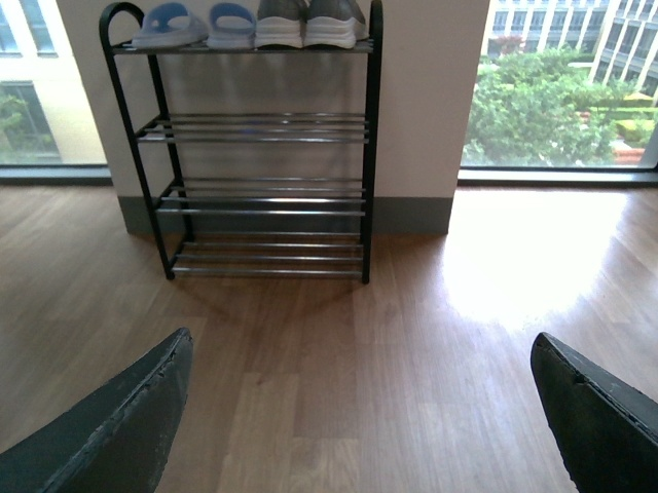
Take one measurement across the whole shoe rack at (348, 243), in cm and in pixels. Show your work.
Actual size ≈ 49.1 cm
Edge pixels: (129, 141), (376, 141)
Size in the image = 376 - 129 = 247 px
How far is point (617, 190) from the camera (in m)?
1.36
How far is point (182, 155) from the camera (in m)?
0.99
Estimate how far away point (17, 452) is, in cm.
6.2
